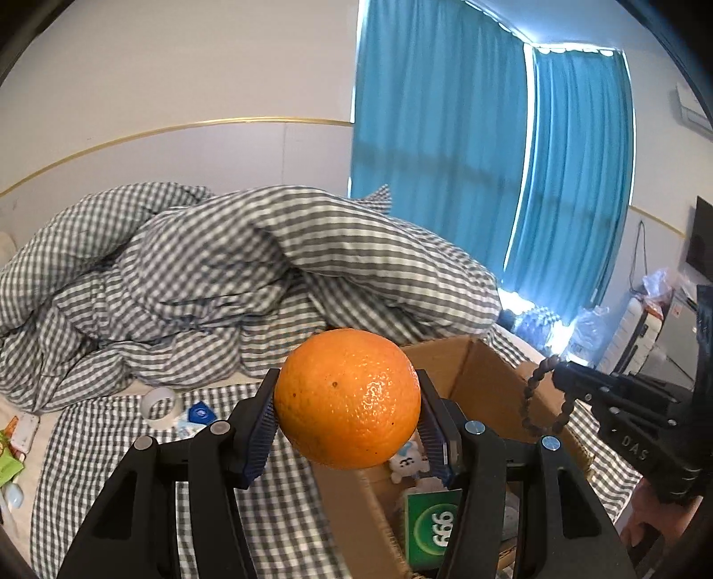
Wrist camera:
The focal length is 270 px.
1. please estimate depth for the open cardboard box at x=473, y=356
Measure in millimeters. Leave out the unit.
393
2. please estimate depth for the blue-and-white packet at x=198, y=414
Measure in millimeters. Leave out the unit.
385
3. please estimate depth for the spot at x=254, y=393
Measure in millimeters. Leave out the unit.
458
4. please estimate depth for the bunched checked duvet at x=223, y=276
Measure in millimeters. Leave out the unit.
409
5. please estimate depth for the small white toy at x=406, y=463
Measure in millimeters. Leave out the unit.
317
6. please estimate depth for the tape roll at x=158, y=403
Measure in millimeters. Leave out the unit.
408
